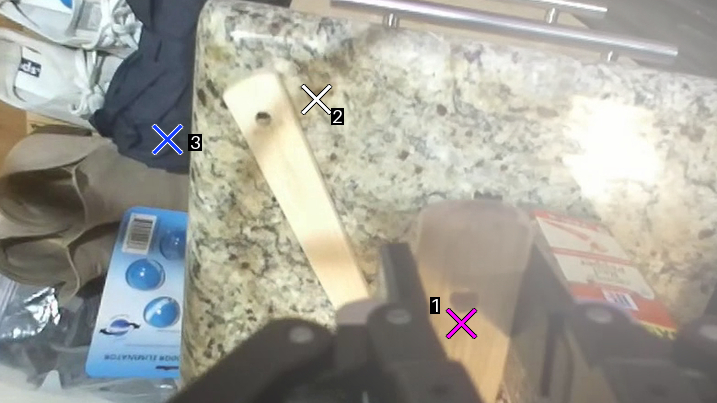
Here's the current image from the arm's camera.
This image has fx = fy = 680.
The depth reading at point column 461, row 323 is 16.2 cm.
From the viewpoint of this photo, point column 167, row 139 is 63.6 cm away.
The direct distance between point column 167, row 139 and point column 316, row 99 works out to 36.1 cm.
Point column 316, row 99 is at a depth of 31.2 cm.
